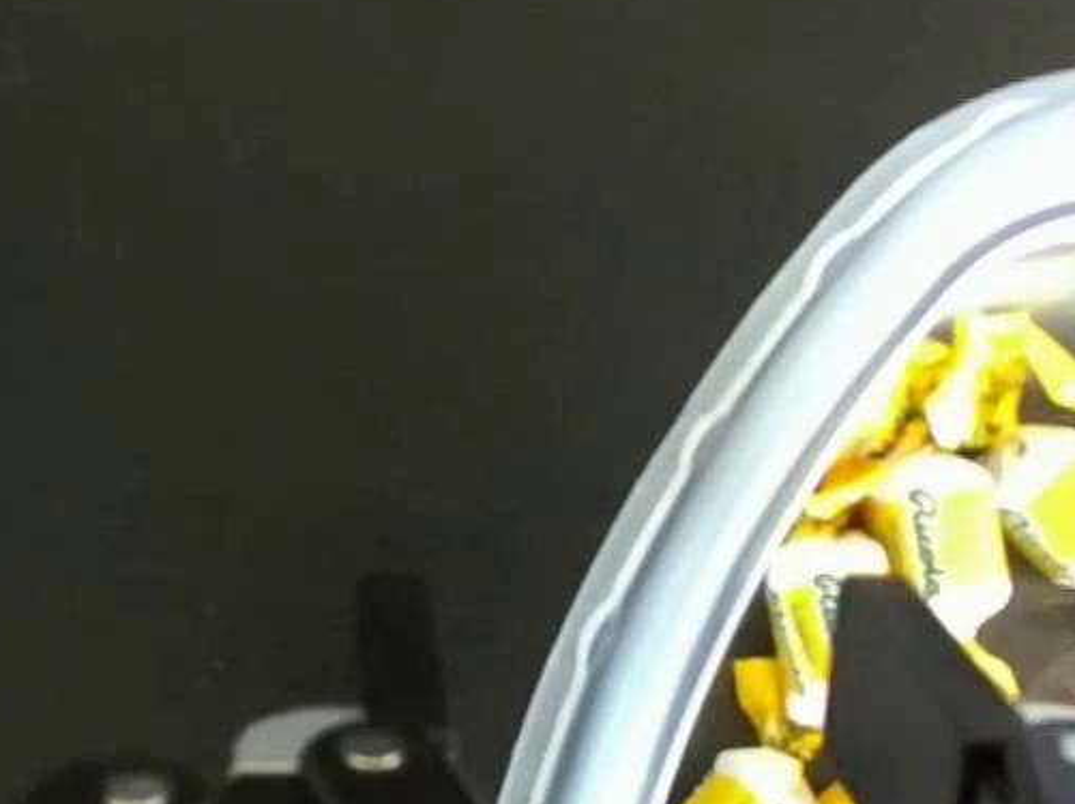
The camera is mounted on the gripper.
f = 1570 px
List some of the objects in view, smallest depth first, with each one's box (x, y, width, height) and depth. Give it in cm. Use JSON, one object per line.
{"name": "yellow wrapped candy", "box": [921, 311, 109, 141], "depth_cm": 20.4}
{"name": "yellow wrapped candy", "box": [865, 452, 146, 185], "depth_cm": 20.4}
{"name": "yellow wrapped candy", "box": [764, 534, 126, 197], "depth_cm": 20.5}
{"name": "yellow wrapped candy", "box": [730, 658, 92, 103], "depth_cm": 21.3}

